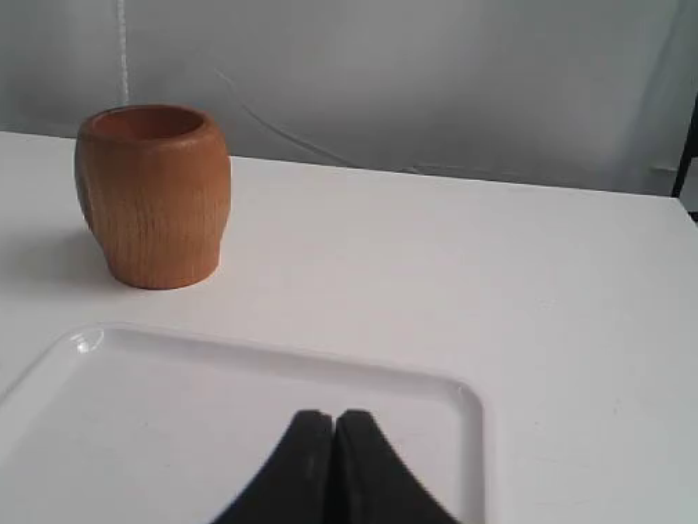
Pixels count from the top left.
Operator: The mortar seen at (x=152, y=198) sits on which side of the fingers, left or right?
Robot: Should be left.
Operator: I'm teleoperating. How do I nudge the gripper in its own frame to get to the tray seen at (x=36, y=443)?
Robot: It's 5.9 inches to the left, 4.8 inches down and 8.5 inches forward in the gripper's frame.
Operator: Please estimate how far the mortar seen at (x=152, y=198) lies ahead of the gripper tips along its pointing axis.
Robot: Something like 13.2 inches.
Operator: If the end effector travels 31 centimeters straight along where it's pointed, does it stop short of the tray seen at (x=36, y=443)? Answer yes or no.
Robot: no
